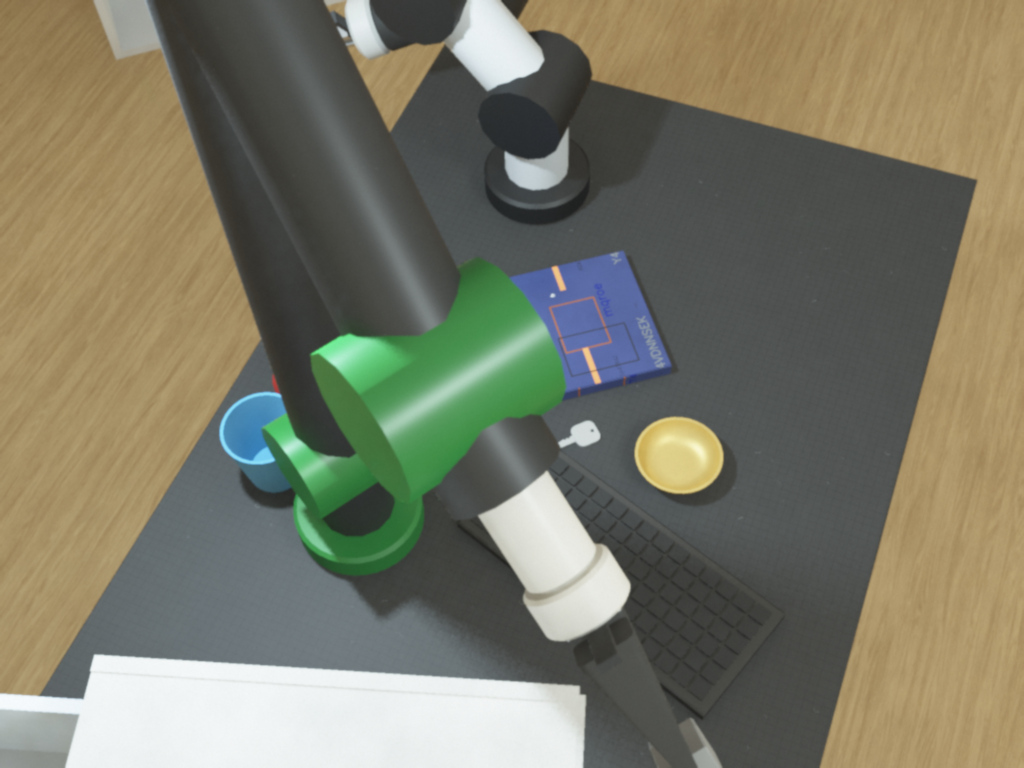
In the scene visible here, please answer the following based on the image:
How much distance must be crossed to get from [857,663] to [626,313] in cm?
88.0

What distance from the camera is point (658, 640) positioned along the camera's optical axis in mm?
1154

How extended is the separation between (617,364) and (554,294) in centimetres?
11.5

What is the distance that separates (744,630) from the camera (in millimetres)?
1157

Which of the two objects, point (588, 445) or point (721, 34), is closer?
point (588, 445)

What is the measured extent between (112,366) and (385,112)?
793 mm

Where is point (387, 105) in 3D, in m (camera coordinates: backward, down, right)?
(-2.643, -0.592, -0.265)

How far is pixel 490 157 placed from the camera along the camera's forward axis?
146.8cm

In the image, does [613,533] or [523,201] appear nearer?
[613,533]

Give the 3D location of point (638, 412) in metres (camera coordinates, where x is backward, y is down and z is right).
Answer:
(-1.311, 0.030, 0.133)

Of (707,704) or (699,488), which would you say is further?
(699,488)

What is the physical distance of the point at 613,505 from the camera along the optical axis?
4.043ft

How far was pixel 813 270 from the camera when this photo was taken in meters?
1.41

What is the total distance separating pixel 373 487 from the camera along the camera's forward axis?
1.14 meters

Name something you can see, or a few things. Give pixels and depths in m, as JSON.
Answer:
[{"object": "key", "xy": [582, 435], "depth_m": 1.294}]

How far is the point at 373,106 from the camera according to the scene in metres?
0.66

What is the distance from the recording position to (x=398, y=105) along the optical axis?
264.2 cm

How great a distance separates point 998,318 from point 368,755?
6.362 ft
